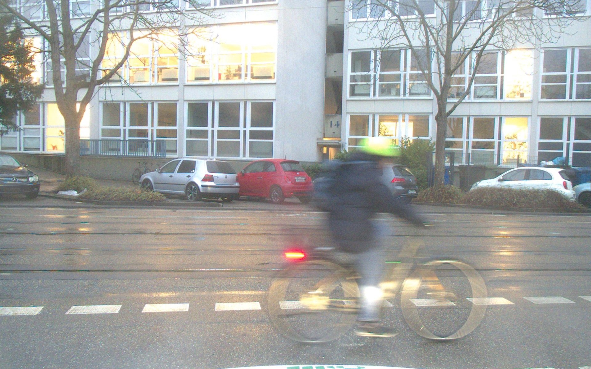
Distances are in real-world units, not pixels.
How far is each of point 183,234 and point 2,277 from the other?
3.76m

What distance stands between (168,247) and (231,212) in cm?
596

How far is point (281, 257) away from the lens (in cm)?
401

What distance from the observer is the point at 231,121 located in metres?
31.6

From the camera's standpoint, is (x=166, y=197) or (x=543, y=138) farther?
(x=543, y=138)

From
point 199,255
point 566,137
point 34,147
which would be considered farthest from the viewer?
point 566,137

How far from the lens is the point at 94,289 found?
5578 mm

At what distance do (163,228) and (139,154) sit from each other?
1889 centimetres

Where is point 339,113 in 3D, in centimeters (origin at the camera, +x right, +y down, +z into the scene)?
(277, -455, 3490)

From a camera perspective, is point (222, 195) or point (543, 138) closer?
point (222, 195)

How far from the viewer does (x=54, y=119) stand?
30.0m

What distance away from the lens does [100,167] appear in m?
26.1

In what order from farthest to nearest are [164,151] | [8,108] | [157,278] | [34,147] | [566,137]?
[566,137] > [34,147] > [164,151] > [8,108] > [157,278]

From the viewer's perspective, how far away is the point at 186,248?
7.96m

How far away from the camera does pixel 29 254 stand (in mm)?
7348

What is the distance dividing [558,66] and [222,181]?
26351 millimetres

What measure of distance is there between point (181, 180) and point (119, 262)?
10.0 metres

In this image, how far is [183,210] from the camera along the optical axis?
14281 mm

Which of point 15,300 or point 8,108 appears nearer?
point 15,300

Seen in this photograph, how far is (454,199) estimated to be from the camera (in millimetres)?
18368

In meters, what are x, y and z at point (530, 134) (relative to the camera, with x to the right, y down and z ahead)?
(13.51, -2.64, 29.17)

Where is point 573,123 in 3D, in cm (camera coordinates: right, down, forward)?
(1561, -315, 2844)

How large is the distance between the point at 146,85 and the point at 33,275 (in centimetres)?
2249
